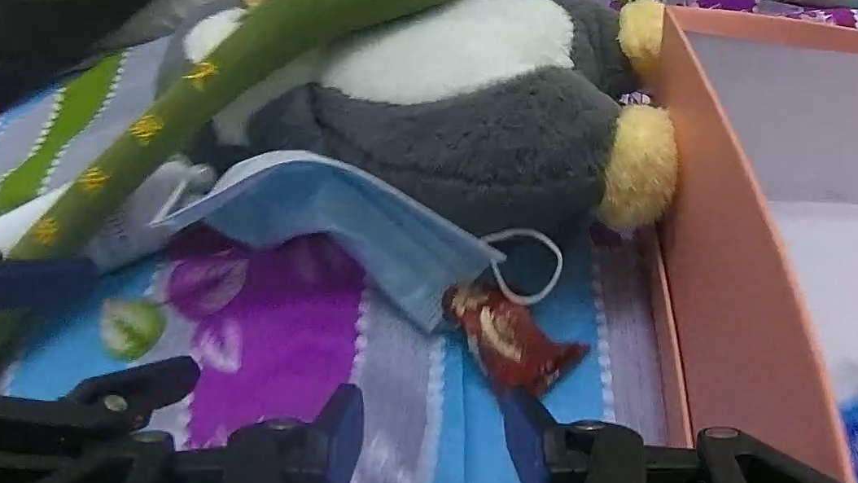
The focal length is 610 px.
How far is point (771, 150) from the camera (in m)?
0.30
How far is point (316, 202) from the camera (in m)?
0.28
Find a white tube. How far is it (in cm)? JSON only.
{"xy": [129, 232], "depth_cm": 29.8}
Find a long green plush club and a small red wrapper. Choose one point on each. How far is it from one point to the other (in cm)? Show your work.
Long green plush club: pixel (277, 36), depth: about 28.1 cm
Small red wrapper: pixel (512, 338), depth: about 25.6 cm
Offset in the image plane: about 18.2 cm
Depth offset = 28.1 - 25.6 = 2.5 cm
Straight-line distance = sqrt(offset in the image plane^2 + depth offset^2) = sqrt(18.2^2 + 2.5^2) = 18.4 cm
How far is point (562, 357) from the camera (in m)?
0.26
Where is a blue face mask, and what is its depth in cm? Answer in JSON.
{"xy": [340, 215], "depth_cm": 27.5}
